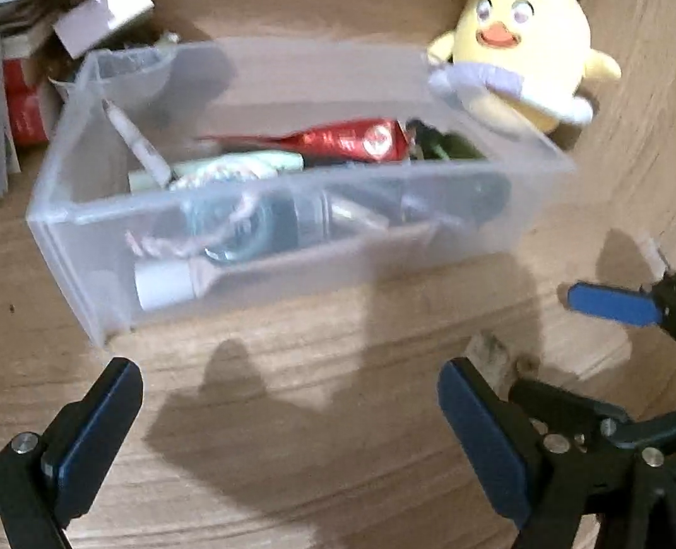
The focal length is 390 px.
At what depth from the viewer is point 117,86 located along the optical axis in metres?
0.199

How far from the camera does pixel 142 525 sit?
105 mm

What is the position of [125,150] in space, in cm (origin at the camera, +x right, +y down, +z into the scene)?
(-13.1, -7.7, 20.7)

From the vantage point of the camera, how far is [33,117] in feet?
0.638

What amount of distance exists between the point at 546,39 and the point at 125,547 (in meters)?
0.444

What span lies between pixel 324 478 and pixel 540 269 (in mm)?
193

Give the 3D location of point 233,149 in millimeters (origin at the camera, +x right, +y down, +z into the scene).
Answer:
(-62, -75, 219)

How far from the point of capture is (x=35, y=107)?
0.191 meters

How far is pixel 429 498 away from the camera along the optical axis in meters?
0.135

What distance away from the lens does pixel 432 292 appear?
207mm

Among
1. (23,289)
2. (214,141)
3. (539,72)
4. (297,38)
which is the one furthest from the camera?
(297,38)

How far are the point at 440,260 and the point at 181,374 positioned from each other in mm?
147

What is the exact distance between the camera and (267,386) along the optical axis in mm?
155

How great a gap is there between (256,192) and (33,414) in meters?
0.132

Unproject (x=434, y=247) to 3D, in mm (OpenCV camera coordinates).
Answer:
(51, -14, 200)

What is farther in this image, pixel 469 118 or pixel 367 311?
pixel 469 118

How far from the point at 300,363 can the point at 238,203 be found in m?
0.077

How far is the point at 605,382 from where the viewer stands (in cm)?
18.7

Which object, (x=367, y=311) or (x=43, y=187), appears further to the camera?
(x=367, y=311)

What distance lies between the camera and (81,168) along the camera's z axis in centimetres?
13.2

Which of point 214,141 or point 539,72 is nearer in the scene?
point 214,141

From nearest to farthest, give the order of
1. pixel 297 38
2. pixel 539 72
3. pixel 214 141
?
pixel 214 141, pixel 539 72, pixel 297 38
